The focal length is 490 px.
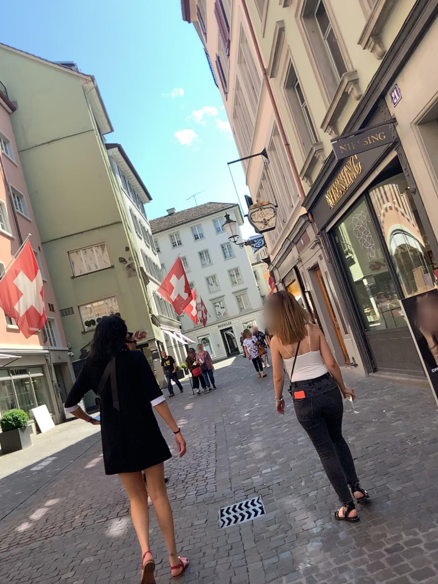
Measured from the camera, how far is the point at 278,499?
12.8 feet

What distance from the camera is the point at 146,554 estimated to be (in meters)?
3.01

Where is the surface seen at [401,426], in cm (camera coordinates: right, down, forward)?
(177, 133, 475)

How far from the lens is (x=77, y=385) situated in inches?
123

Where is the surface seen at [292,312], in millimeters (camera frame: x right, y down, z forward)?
(497, 153, 3355)

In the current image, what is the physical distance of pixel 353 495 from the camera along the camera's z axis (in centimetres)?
317

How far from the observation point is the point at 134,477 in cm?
309

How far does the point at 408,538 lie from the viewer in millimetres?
2680

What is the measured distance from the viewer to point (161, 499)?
3.15 metres

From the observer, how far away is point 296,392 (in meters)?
3.21

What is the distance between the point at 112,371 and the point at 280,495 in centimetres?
186

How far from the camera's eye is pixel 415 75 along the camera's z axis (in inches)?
179

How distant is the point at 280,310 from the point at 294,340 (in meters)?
0.22

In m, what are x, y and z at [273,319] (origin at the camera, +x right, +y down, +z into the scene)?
(0.38, 0.20, 3.39)

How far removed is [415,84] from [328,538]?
155 inches
